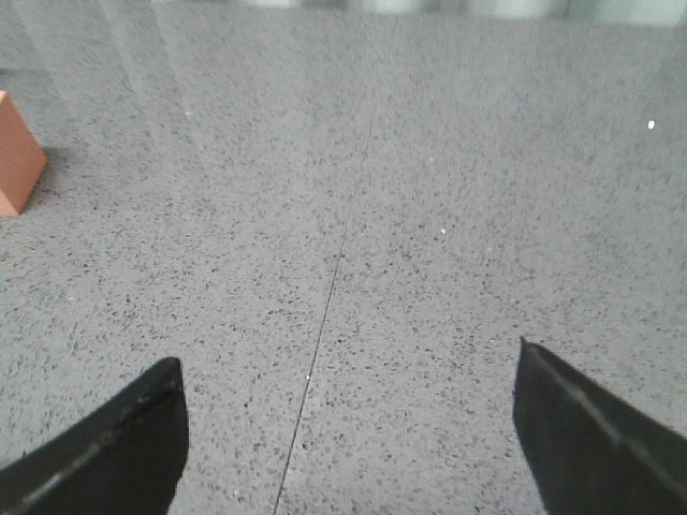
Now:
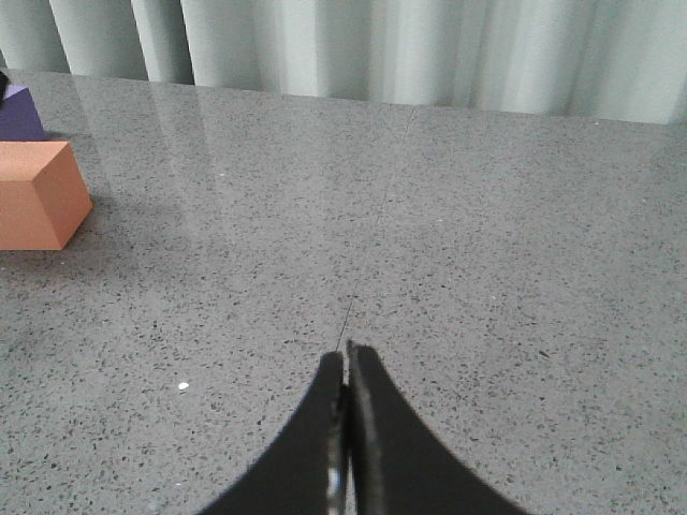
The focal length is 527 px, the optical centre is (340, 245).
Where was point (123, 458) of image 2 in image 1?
hidden
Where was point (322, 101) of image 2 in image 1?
[295, 13]
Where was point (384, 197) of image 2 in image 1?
[369, 134]
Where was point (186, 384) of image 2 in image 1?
hidden
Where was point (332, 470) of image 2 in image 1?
on the gripper
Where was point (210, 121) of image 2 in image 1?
[170, 45]
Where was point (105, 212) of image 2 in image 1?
[62, 167]
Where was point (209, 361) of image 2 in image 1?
[190, 340]
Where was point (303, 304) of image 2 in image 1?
[286, 267]
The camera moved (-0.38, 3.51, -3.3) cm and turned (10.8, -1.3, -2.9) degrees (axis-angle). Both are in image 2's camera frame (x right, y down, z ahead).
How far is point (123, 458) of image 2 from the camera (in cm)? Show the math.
Match in image 1: hidden, so can't triangulate
Estimated depth ~ 26.9 cm
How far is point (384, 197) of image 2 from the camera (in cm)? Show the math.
Match in image 1: (369, 134)
Lens distortion: small
Without the rotation = (369, 134) rotated by (-10.8, 1.3, 2.9) degrees = (383, 237)
Disparity in y = 237 - 197 = 40 px
Pixels from centre = 237 - 245 = -8 px
Depth = (focal length * move down - pixels from centre * move ahead) / disparity = (527 * 3.51 - (-8) * (-3.3)) / 40 = (1849.77 - 26.4) / 40 = 1823.37 / 40 = 45.6 cm
